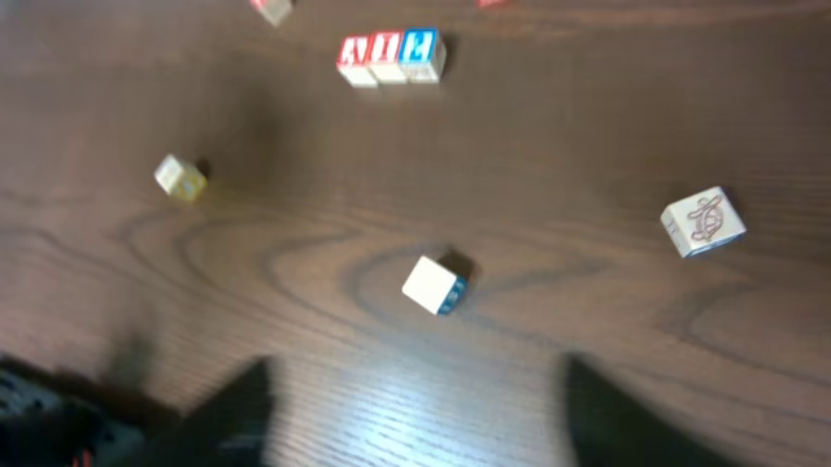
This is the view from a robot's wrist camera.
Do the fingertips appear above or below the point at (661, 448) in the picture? above
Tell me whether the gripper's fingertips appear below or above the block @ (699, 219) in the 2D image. below
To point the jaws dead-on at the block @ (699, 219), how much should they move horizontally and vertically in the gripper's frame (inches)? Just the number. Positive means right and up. +6.6, -1.0
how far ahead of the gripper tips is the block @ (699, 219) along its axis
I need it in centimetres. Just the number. 15.5
